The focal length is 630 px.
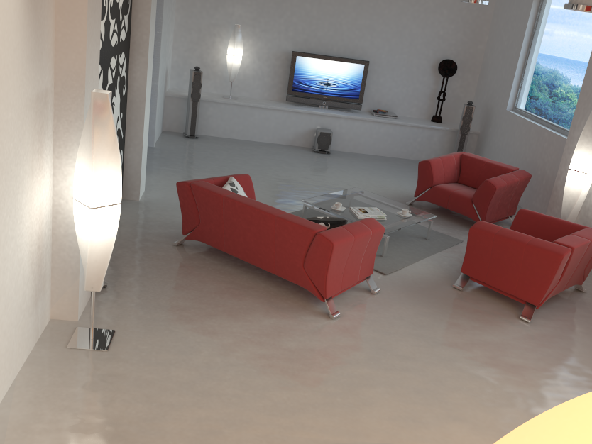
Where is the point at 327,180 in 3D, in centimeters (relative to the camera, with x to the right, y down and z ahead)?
(46, -61, 921)

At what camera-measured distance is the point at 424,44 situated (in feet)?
36.5

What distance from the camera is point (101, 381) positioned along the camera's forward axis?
4.06m

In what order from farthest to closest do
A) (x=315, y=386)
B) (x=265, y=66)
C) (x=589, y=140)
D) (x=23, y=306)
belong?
(x=265, y=66)
(x=589, y=140)
(x=315, y=386)
(x=23, y=306)

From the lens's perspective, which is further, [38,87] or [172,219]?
[172,219]

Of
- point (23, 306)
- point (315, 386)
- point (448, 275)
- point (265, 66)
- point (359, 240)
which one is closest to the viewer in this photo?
point (23, 306)

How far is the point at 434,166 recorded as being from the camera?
8.29m

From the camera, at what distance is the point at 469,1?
8378 millimetres

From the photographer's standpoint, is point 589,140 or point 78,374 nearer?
point 78,374

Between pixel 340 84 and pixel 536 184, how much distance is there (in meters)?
3.86

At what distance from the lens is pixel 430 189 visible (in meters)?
8.30

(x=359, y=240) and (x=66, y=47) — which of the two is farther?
(x=359, y=240)

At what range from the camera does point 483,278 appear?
6101mm

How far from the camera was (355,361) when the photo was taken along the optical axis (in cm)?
472

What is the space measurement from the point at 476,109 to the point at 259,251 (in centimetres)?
718

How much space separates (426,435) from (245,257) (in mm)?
2346

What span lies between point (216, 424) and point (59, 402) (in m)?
0.96

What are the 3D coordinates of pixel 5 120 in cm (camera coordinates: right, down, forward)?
(-153, -54, 328)

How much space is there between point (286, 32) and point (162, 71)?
2392mm

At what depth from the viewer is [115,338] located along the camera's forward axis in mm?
4547

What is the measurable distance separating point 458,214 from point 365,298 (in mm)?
3295

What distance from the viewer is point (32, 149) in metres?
3.78

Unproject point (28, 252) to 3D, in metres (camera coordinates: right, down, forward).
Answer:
(-1.69, 0.19, 3.95)
